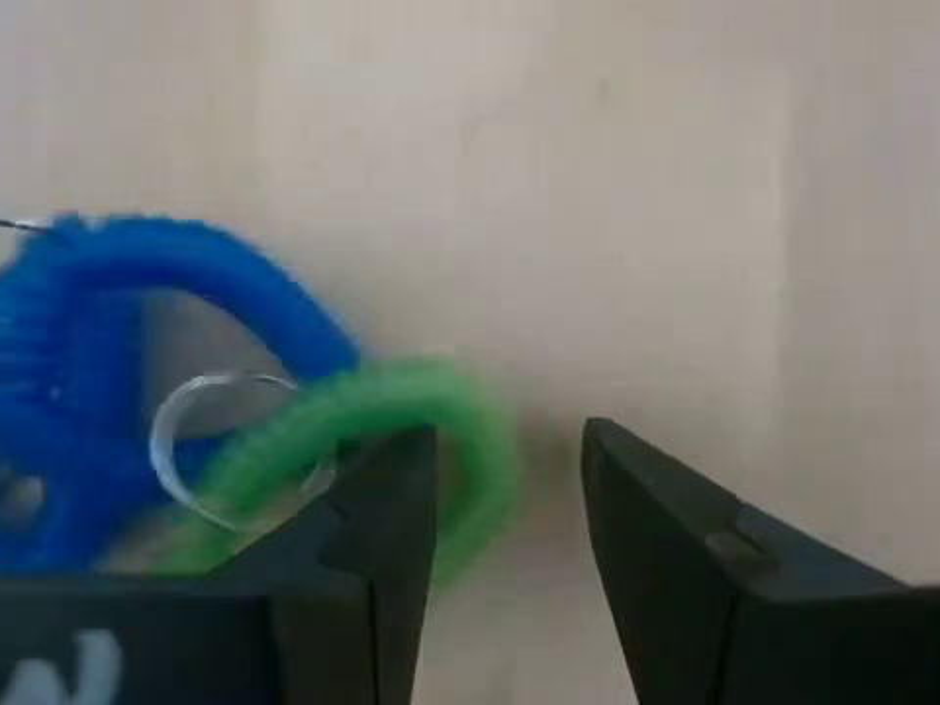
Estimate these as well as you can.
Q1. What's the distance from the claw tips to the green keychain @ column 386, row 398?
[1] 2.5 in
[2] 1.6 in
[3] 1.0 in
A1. 3

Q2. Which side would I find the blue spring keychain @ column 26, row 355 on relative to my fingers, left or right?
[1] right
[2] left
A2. 2

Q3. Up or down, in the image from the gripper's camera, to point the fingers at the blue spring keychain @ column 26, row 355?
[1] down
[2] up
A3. 2

